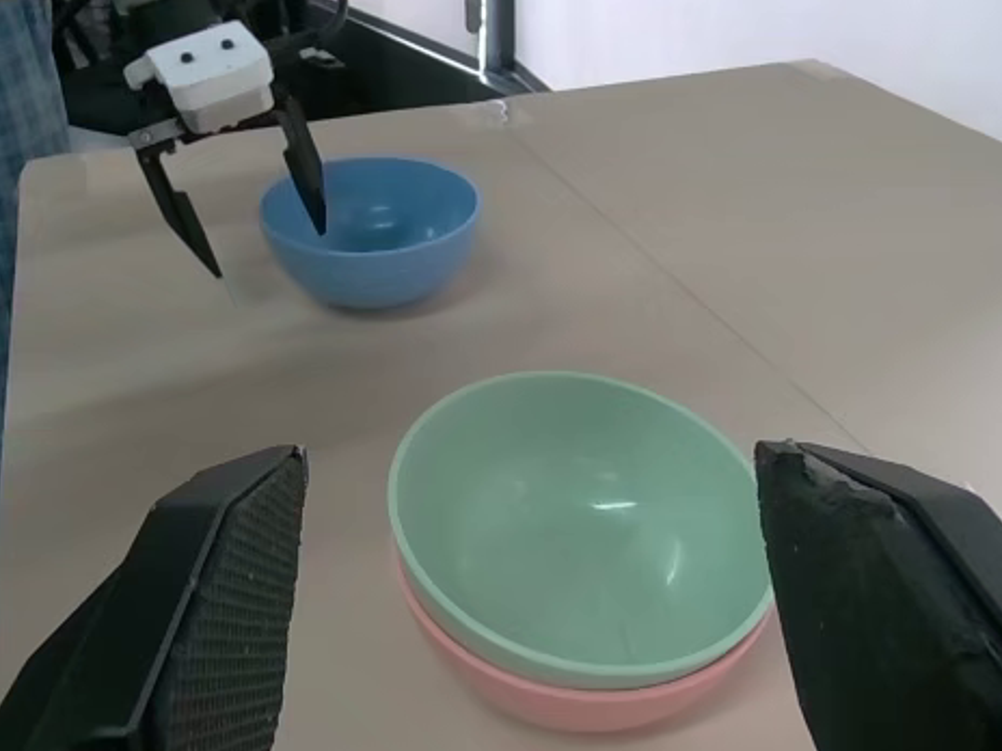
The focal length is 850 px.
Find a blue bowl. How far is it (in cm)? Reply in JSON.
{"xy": [402, 214], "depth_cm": 54.1}
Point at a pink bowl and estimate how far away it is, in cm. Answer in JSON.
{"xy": [545, 706], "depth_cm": 26.5}
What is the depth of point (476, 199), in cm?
49.3
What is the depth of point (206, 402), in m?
0.427
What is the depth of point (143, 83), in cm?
38.8
